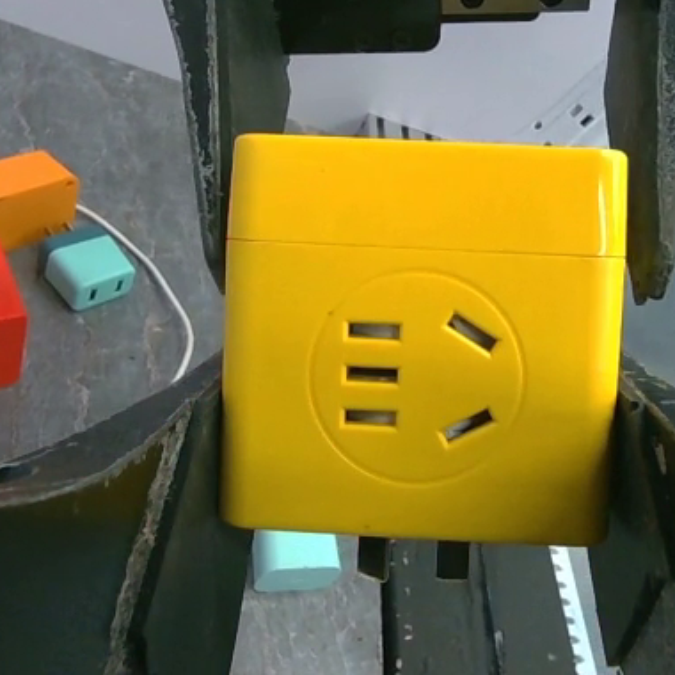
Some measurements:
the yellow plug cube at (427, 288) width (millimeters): 58
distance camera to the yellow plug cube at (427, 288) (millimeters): 100
